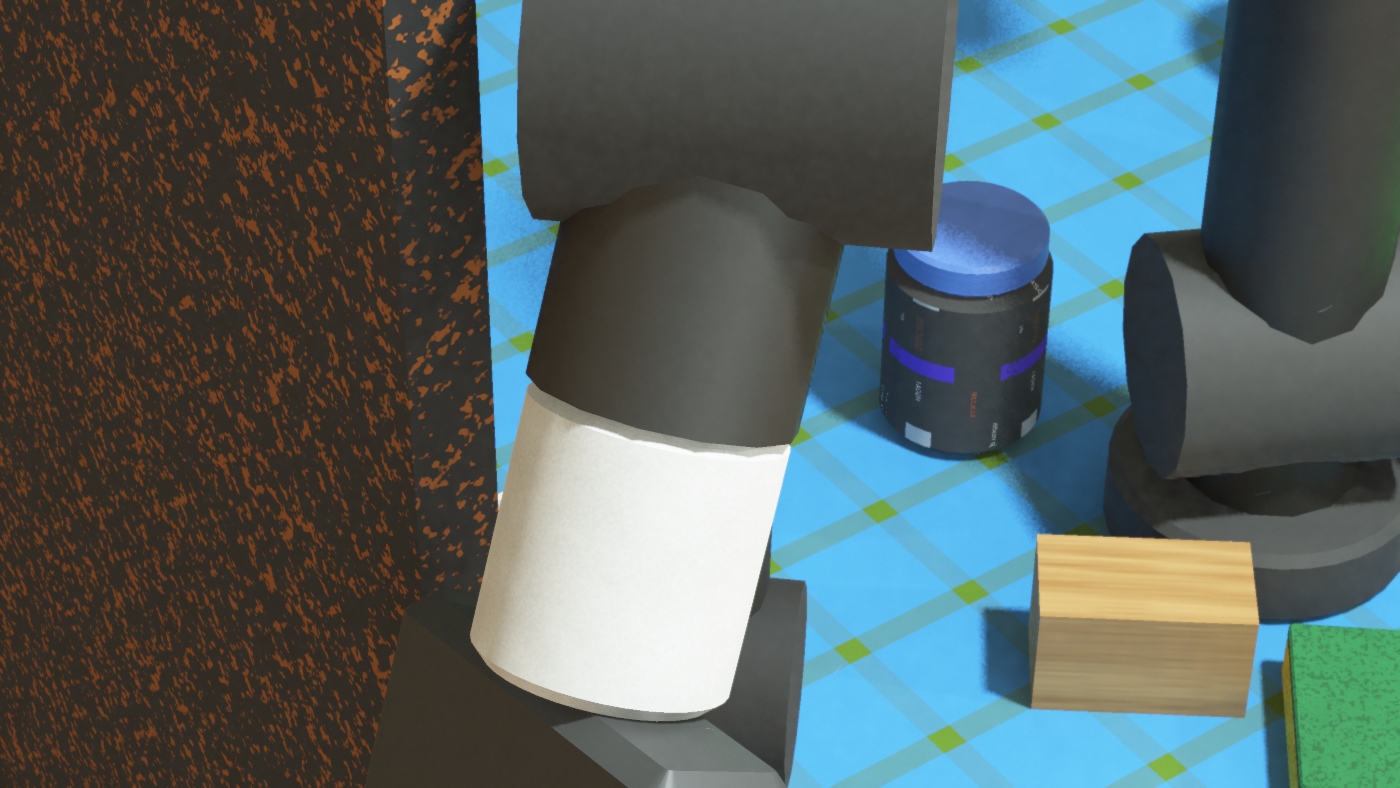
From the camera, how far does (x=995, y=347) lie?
1.36 meters

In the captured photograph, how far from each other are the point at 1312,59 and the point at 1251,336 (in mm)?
124

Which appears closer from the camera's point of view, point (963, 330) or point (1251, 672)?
point (1251, 672)

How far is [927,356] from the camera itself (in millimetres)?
1366

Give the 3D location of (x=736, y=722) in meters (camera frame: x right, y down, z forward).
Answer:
(0.012, 0.107, 1.078)

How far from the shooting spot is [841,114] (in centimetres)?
58.9

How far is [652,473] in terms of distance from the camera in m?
0.61

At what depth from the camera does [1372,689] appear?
1256 mm

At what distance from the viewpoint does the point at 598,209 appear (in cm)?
61.2

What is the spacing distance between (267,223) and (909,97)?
0.576 feet

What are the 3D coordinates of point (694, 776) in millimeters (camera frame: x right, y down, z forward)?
(-1, 70, 605)

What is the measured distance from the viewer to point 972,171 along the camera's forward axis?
156.0 centimetres

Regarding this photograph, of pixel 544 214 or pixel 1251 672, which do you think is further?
pixel 1251 672

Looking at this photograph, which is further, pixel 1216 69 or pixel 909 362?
pixel 1216 69

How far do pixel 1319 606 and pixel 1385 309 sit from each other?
0.13 metres

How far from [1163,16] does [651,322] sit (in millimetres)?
1099

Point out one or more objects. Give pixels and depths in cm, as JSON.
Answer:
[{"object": "jar", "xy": [969, 323], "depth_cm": 134.8}]

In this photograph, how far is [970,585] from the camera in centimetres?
133.8
